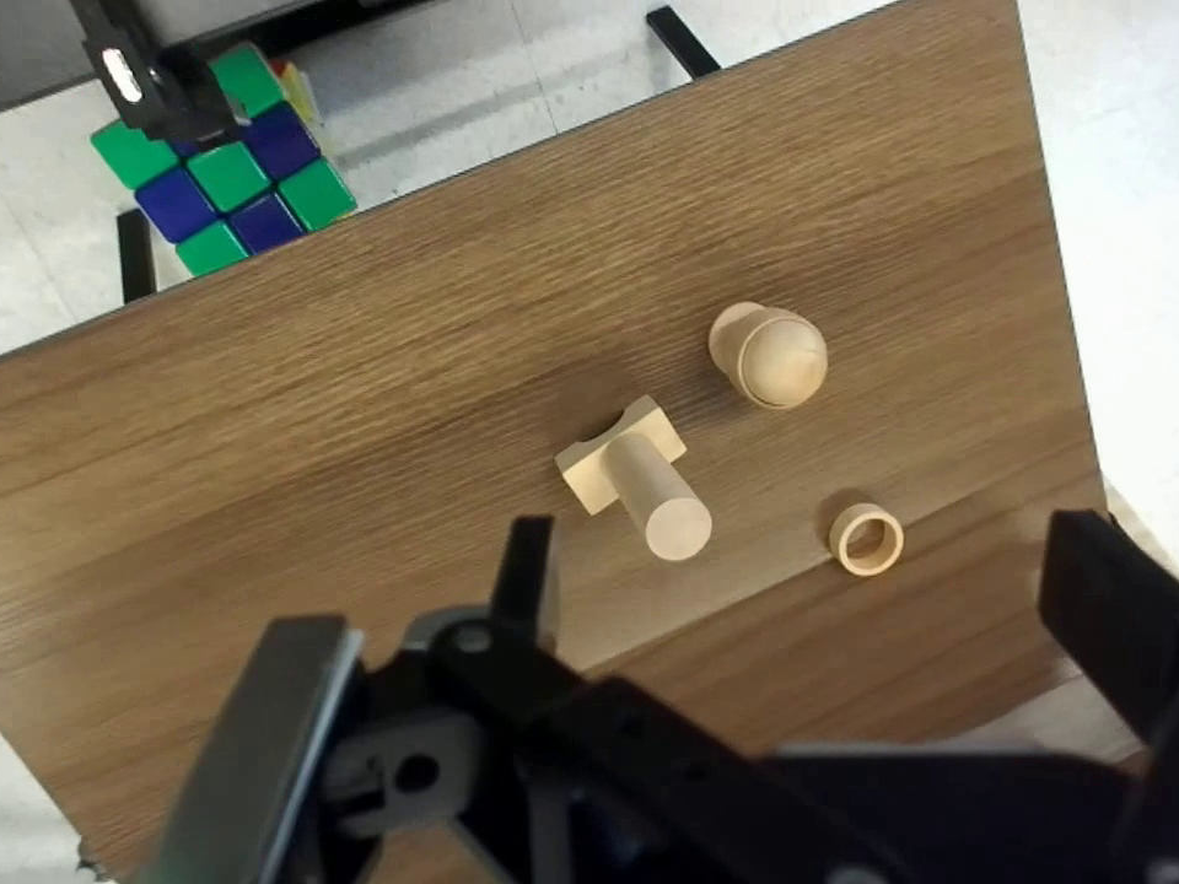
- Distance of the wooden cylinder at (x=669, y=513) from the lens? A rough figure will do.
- Roughly 39 centimetres
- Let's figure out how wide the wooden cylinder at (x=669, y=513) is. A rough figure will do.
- Roughly 3 centimetres
